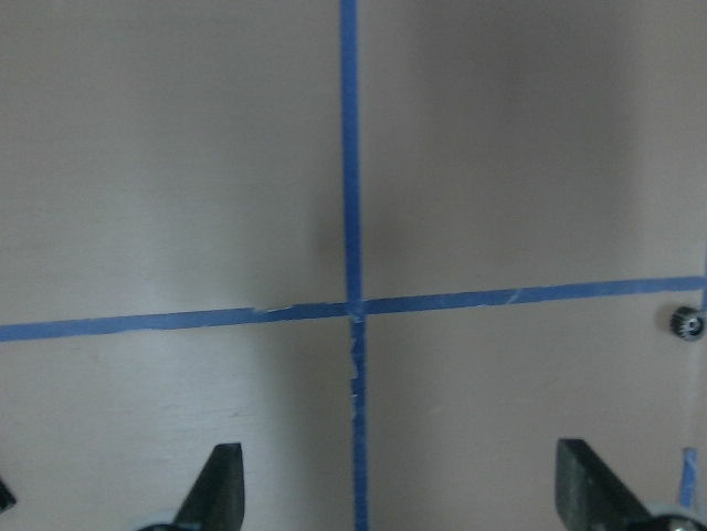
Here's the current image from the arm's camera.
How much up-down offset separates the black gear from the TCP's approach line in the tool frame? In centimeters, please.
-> up: 0.2 cm
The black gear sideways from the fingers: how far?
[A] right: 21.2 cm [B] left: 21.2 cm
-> [A] right: 21.2 cm
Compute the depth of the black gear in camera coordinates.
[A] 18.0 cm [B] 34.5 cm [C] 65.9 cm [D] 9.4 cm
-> [B] 34.5 cm
